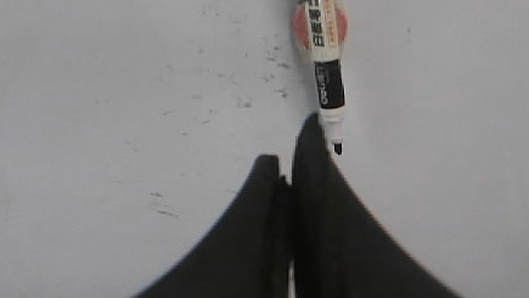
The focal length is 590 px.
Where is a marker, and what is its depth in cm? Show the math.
Position in the image: (321, 17)
Endpoints: (295, 31), (347, 29)
Span in pixels = sqrt((347 - 295)^2 + (31 - 29)^2) = 52 px
Actual span: about 2.9 cm
Depth = focal length * actual span / span in pixels = 590 * 2.9 / 52 = 32.9 cm
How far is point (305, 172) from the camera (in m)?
0.110
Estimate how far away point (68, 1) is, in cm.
33.8
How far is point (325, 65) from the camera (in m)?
0.320
